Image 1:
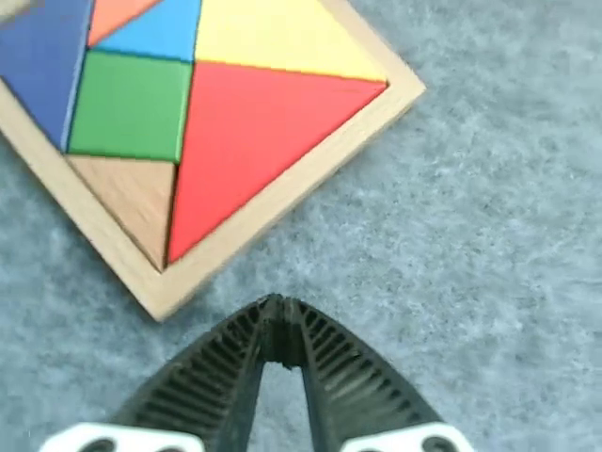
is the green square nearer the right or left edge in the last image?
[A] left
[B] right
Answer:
A
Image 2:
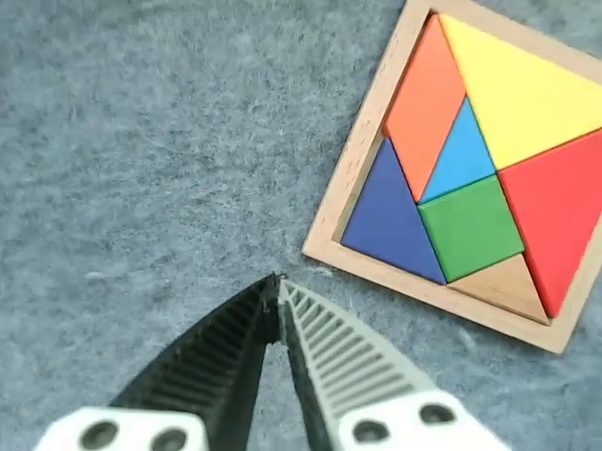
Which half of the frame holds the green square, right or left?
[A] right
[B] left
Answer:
A
